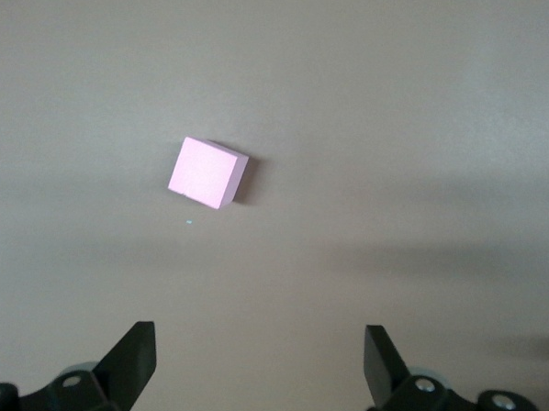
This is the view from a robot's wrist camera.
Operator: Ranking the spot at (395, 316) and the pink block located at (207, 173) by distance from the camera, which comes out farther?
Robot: The spot at (395, 316)
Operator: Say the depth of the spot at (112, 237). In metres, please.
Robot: 0.472 metres
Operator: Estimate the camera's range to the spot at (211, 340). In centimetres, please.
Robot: 47.2 centimetres
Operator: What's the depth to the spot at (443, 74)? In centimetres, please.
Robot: 39.6 centimetres
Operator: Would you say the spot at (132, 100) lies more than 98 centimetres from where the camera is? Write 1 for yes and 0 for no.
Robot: 0
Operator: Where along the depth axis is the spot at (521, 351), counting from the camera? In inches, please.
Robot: 16.6 inches
